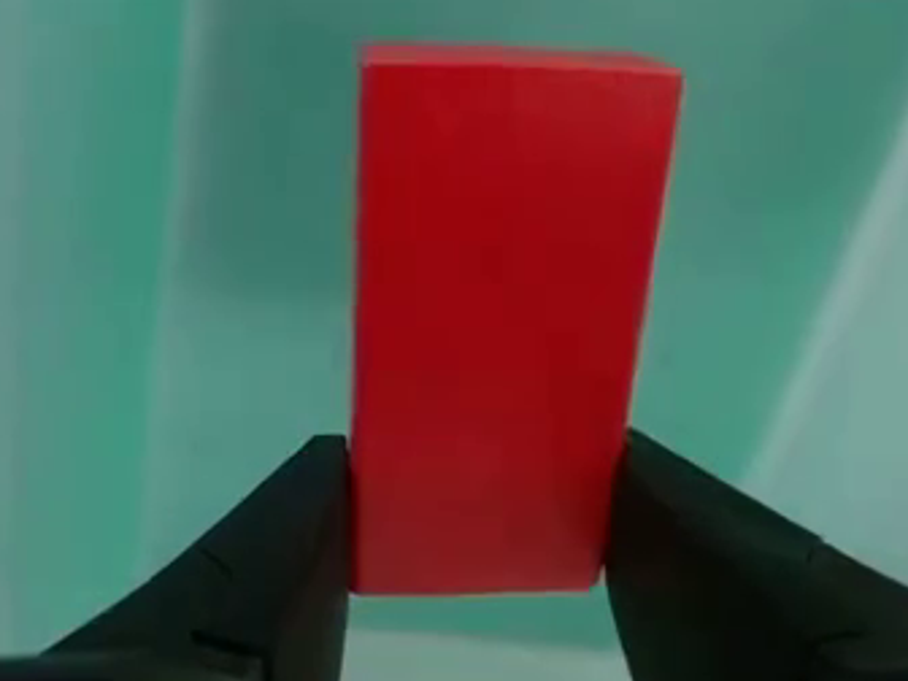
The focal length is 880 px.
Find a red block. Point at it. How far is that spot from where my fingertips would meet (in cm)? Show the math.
Where the fingertips would meet: at (496, 477), depth ~ 10.9 cm
Red block: at (514, 136), depth ~ 8.1 cm
Ahead = object depth - fingertip depth = 8.1 - 10.9 = -2.8 cm
Right of the fingertips ~ -0.1 cm
Down from the fingertips ~ -3.6 cm
Total distance = sqrt(ahead**2 + right**2 + down**2) = sqrt((-2.8)**2 + (-0.1)**2 + (-3.6)**2) = 4.6 cm
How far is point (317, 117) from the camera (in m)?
0.133
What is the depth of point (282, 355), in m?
0.150
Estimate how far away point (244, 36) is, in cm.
12.7
